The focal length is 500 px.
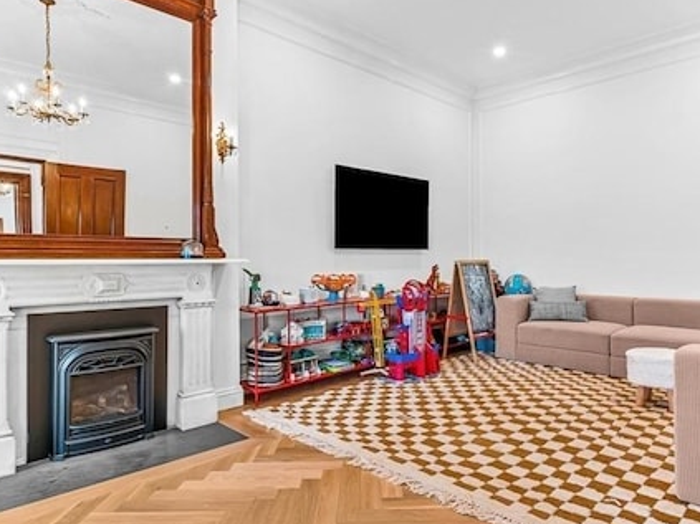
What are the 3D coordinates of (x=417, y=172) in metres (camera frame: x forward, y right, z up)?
(5.72, 0.79, 1.03)

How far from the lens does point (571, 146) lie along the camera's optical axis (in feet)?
18.2

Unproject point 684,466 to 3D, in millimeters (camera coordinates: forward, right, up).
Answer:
(2186, 1502, -920)

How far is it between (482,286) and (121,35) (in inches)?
167

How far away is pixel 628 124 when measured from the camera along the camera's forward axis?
5.12 metres

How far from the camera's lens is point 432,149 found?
5.91 meters

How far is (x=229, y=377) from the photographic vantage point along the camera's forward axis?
3.81 meters

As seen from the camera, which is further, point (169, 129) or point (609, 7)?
point (609, 7)

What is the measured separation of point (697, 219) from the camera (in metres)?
4.68

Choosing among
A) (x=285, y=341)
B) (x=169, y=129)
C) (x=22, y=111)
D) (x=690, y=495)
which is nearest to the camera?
(x=690, y=495)

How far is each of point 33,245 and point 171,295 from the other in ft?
2.68

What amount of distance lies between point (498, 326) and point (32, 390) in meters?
4.19

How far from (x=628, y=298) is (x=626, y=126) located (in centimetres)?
182

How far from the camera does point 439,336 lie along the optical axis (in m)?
5.71

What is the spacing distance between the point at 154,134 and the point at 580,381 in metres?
3.93

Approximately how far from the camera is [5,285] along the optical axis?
2713 millimetres

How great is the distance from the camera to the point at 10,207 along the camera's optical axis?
278 cm

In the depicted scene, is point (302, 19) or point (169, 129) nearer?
point (169, 129)

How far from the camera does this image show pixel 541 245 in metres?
5.82

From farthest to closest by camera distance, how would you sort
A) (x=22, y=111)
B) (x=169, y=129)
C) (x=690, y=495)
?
(x=169, y=129)
(x=22, y=111)
(x=690, y=495)

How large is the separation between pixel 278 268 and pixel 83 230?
1.72m

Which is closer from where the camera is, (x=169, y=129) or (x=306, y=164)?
(x=169, y=129)

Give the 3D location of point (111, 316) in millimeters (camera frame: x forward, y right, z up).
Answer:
(3121, -1440, -330)
